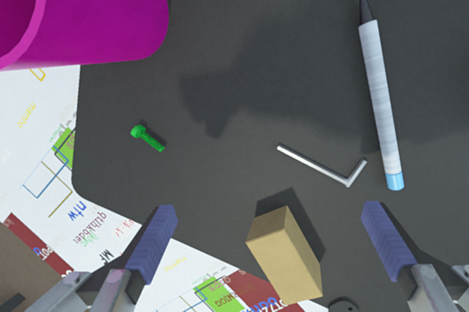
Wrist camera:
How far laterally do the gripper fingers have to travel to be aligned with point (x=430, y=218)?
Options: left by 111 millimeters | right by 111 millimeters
right by 111 millimeters
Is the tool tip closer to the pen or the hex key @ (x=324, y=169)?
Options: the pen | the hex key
the hex key
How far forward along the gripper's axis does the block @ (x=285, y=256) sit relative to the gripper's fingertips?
8 millimeters.
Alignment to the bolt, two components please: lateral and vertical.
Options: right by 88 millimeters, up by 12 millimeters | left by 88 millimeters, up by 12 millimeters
left by 88 millimeters, up by 12 millimeters
